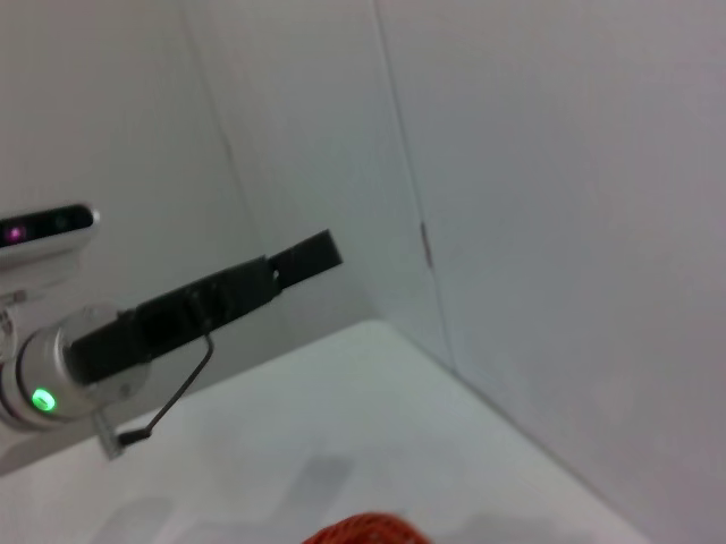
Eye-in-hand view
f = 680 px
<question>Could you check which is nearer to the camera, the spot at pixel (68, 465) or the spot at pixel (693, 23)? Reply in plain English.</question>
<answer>It's the spot at pixel (693, 23).</answer>
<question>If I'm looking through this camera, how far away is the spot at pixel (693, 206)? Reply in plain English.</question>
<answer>319 mm.</answer>
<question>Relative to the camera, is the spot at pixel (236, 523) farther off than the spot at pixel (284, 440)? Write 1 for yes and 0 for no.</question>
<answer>0</answer>
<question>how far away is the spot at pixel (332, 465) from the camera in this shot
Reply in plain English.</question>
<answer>601 mm or so.</answer>
